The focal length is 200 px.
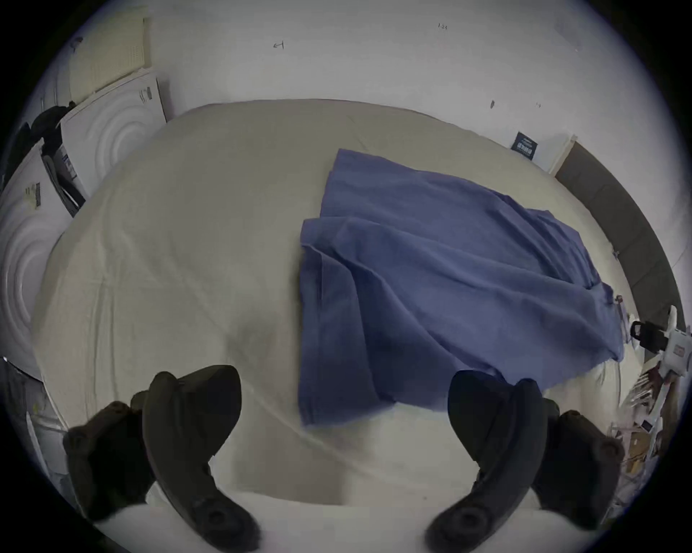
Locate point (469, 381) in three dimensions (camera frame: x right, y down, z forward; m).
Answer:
(0.050, 0.042, 0.066)

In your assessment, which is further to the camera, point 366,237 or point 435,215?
point 435,215

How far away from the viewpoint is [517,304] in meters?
0.172

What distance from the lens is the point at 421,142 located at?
15.27 inches

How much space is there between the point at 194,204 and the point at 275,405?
0.821 feet

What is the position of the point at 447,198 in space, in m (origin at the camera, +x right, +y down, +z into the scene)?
(0.145, -0.113, 0.257)

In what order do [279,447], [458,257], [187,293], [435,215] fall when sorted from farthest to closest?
[435,215], [458,257], [187,293], [279,447]

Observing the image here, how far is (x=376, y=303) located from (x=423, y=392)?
0.075m

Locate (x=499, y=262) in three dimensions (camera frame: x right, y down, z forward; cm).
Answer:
(18.2, -1.8, 20.0)

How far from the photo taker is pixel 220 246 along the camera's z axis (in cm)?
17.6

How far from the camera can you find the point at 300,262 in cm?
17.5

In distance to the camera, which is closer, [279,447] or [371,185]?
[279,447]

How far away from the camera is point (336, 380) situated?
12.4cm

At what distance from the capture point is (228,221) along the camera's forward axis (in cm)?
19.3

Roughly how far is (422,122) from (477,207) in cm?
51.9

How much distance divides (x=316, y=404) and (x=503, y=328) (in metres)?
0.183

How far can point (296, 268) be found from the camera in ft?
0.563

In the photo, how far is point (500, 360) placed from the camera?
141 mm

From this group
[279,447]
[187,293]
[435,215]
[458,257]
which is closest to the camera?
[279,447]

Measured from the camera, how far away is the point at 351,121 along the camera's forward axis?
1.348 ft

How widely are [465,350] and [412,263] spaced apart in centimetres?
8.8

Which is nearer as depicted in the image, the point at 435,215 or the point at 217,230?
the point at 217,230

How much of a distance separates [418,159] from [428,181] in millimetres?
82
